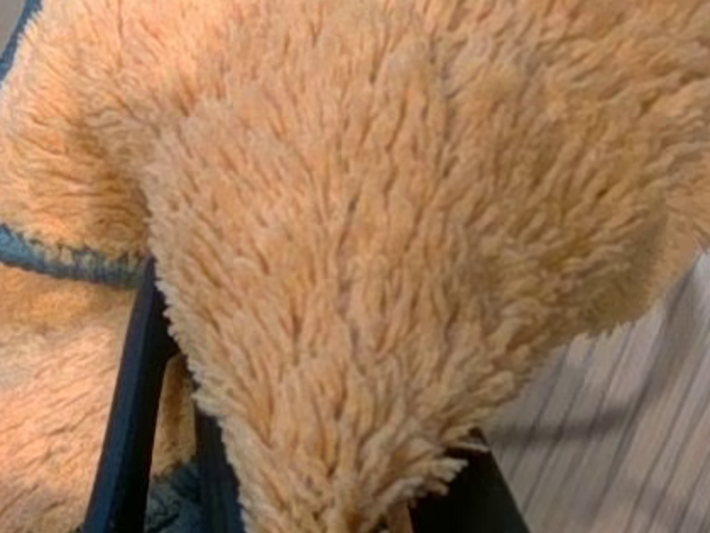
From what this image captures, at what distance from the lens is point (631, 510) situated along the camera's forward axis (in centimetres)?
29.9

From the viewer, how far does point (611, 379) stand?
29.1cm

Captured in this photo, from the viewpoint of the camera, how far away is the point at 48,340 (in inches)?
5.34

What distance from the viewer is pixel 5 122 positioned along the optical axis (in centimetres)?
13.2

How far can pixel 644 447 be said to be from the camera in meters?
0.295

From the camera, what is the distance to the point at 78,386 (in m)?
0.130
